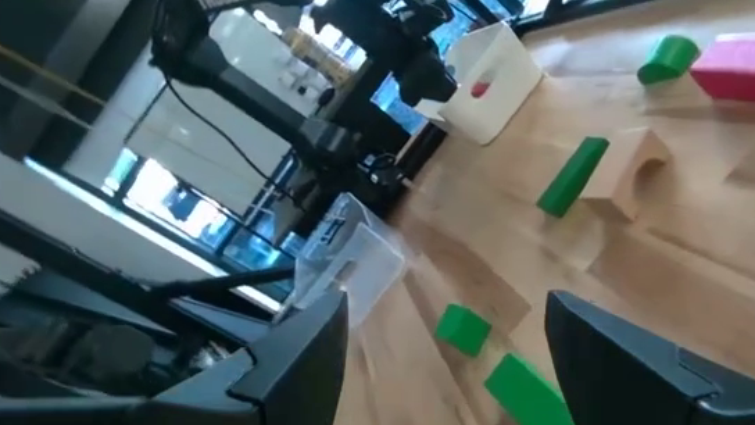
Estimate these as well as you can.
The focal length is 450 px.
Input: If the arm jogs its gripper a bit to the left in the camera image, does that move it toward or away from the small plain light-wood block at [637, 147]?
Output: away from
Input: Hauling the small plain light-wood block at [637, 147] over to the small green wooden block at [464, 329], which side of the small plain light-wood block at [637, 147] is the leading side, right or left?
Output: left
